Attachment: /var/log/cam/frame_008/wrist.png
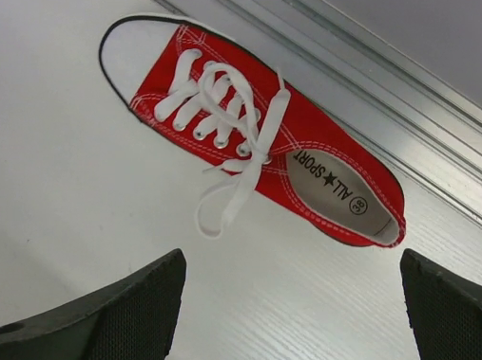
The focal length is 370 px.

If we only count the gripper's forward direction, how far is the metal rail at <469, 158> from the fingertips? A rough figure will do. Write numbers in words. Five inches
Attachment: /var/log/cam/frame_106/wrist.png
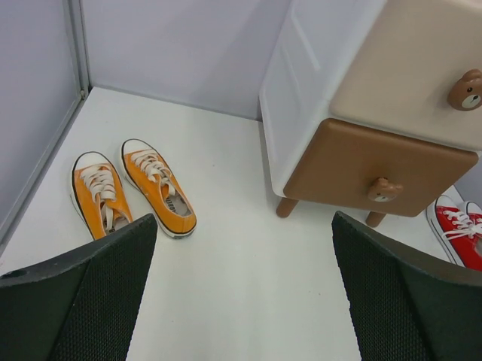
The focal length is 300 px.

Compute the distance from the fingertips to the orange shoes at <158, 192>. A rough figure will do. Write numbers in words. Sixteen inches
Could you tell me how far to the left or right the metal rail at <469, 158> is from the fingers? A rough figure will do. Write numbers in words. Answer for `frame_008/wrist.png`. Five inches right
